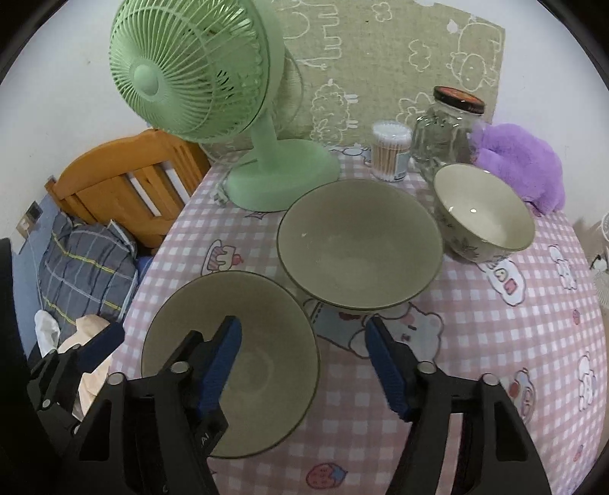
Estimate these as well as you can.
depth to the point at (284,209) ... 11.5 in
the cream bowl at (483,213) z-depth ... 8.3 in
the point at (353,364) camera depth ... 7.1 in
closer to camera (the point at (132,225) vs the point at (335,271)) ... the point at (335,271)
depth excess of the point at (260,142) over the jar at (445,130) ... 2.7 in
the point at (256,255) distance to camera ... 10.2 in
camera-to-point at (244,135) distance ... 15.3 in
